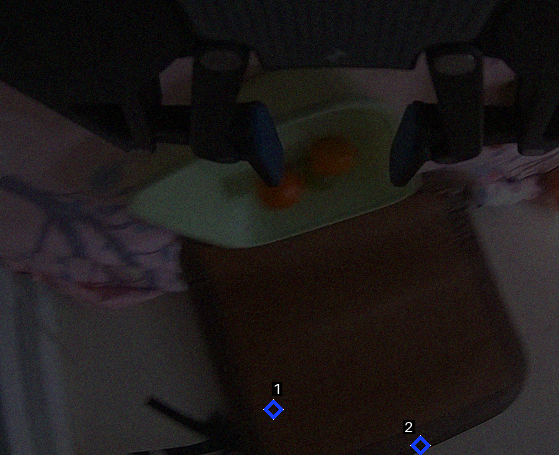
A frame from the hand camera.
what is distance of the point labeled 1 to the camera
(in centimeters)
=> approximately 43.7 cm
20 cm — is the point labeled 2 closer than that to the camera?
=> no
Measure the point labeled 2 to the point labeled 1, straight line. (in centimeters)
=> approximately 18.8 cm
